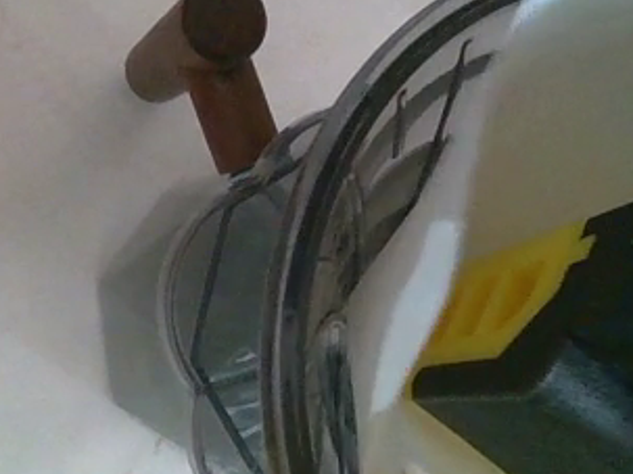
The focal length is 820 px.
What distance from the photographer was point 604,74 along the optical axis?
113 mm

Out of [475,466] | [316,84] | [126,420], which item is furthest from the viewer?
[316,84]

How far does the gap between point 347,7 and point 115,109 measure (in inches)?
3.64

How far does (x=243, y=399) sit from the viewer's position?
0.163 meters

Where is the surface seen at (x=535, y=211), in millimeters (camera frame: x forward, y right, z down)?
(119, 30, -4)

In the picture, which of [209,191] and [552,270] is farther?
[209,191]

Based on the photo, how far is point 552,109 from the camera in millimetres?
113

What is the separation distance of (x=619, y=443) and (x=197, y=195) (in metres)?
0.182

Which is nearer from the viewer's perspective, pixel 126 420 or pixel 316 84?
pixel 126 420

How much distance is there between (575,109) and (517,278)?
0.024m

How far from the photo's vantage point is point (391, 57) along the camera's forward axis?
10.6 centimetres

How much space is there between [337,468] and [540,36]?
0.196 feet

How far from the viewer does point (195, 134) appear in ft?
0.868

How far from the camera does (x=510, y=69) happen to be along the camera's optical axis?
4.25 inches

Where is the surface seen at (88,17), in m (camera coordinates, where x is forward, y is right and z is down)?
(0.253, -0.072, -0.070)

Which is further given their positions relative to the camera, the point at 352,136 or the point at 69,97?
the point at 69,97

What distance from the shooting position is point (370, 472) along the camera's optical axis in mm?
94

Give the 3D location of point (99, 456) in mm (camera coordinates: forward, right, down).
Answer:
(244, -66, 66)

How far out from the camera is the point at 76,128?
24.9 cm

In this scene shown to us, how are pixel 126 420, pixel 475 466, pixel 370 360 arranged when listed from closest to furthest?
pixel 370 360
pixel 475 466
pixel 126 420

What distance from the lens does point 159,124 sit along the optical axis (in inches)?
10.24

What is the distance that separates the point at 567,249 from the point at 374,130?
2.8cm
